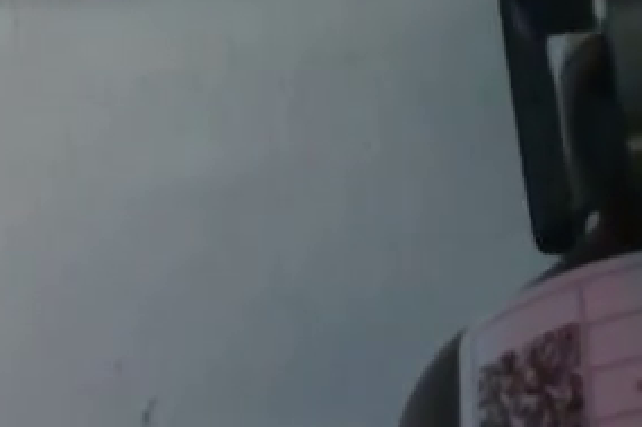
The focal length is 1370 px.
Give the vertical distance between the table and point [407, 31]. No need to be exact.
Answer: 0 centimeters
